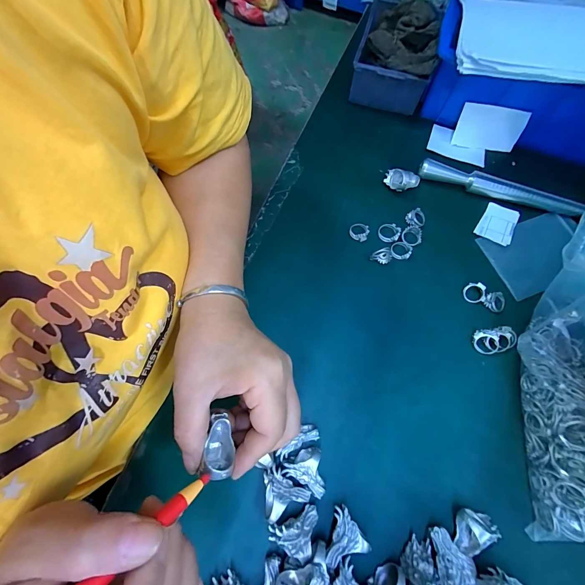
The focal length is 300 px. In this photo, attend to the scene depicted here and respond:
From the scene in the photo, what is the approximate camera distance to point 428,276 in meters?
0.32

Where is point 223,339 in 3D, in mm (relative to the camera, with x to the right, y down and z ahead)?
(-43, 30, 188)

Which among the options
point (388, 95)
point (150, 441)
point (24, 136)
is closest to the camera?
point (24, 136)

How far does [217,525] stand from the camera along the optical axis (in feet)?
0.81

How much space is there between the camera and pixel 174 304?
0.704 feet

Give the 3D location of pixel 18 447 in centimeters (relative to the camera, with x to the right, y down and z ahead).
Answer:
(-14.4, 8.2, 15.7)

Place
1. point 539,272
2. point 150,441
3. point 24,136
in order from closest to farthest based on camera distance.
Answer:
point 24,136, point 150,441, point 539,272

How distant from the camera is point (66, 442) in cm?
17.5

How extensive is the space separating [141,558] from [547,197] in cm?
46.4

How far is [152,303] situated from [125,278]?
3.4 cm

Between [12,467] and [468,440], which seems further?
[468,440]

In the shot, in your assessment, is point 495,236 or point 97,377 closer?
point 97,377

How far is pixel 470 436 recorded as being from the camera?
0.889 ft

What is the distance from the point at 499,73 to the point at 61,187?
370 mm

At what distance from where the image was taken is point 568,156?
0.37m

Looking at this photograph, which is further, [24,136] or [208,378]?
[208,378]

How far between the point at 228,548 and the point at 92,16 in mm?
341

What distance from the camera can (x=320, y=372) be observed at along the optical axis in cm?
28.4

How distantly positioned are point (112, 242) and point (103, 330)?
5.8cm

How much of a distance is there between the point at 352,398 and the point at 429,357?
86 millimetres

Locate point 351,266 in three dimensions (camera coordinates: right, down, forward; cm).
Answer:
(6.5, -2.9, 32.6)

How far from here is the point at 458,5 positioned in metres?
0.33

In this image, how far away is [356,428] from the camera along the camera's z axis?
0.27 metres
